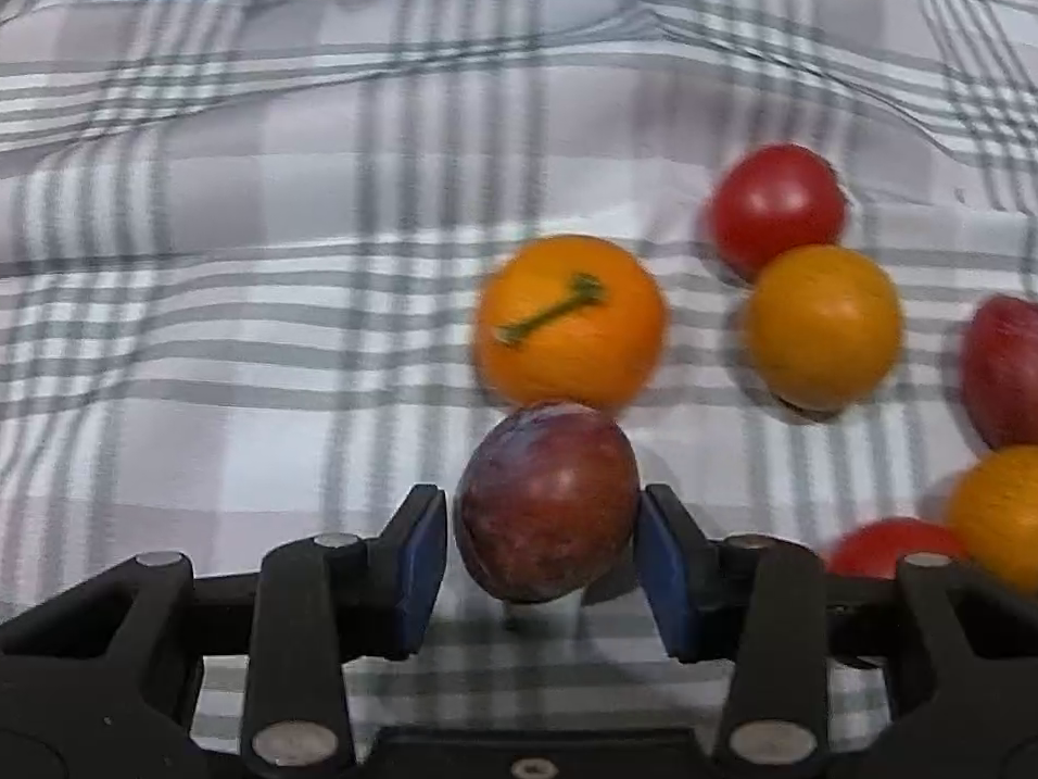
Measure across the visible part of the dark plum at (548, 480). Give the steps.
Actual size ≈ 3.5 cm
Edge pixels: (548, 405), (548, 601)
Size in pixels = 601 - 405 = 196 px
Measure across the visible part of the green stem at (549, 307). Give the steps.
Actual size ≈ 2.6 cm
Edge pixels: (494, 335), (602, 281)
Size in pixels = √((602 - 494)² + (335 - 281)²) = 121 px
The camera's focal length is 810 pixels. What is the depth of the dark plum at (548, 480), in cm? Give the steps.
Depth = focal length × actual size / size in pixels = 810 × 3.5 / 196 = 14.5 cm
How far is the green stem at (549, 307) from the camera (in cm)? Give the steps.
Depth = focal length × actual size / size in pixels = 810 × 2.6 / 121 = 17.4 cm
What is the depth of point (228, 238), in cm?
20.5
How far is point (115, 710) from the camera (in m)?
0.06
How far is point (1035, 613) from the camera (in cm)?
7.7
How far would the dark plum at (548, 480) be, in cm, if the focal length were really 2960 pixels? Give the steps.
Depth = focal length × actual size / size in pixels = 2960 × 3.5 / 196 = 52.9 cm
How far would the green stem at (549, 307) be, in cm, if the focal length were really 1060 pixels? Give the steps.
Depth = focal length × actual size / size in pixels = 1060 × 2.6 / 121 = 22.8 cm
